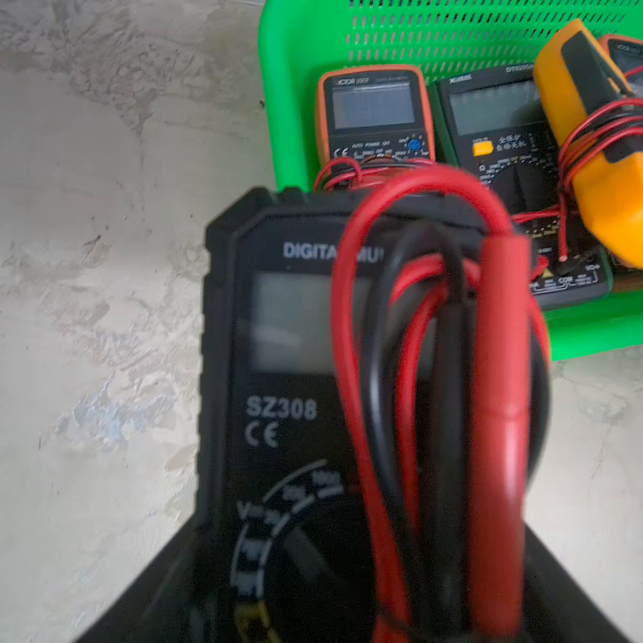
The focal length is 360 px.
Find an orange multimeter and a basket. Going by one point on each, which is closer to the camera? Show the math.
Orange multimeter: at (374, 117), depth: about 23.9 cm
Basket: at (452, 36), depth: about 27.1 cm
Compare the depths: 23.9 < 27.1
Closer: orange multimeter
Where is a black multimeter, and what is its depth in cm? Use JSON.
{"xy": [495, 135], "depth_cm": 23.7}
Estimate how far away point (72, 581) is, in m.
0.235
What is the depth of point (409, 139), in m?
0.235
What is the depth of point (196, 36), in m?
0.311
